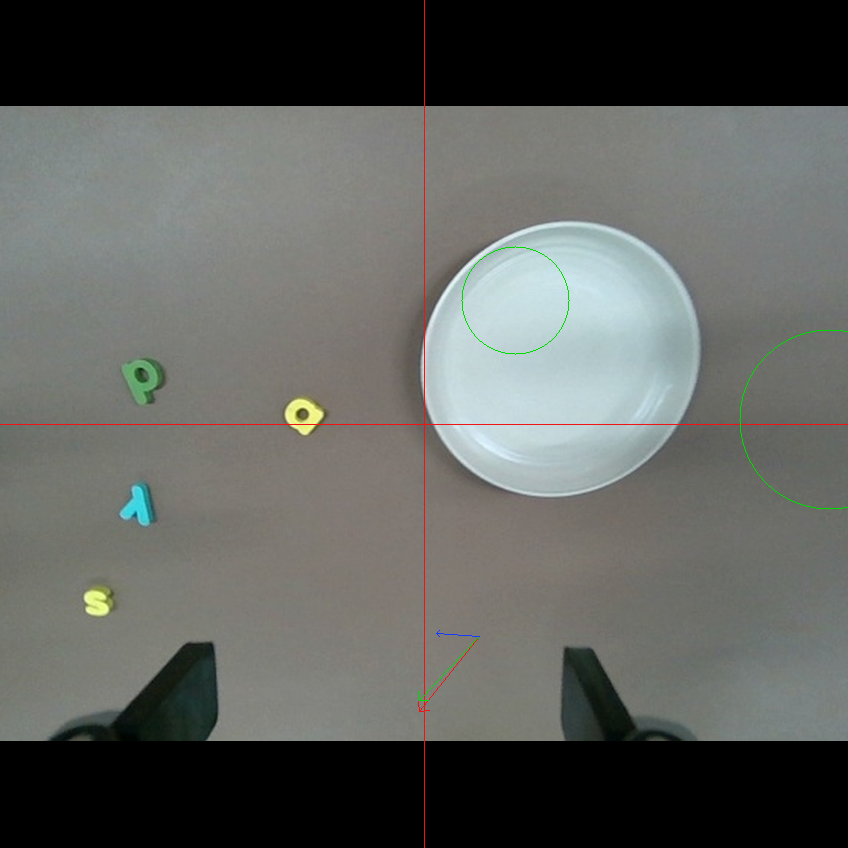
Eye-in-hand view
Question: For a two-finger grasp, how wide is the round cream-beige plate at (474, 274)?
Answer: 19.9cm.

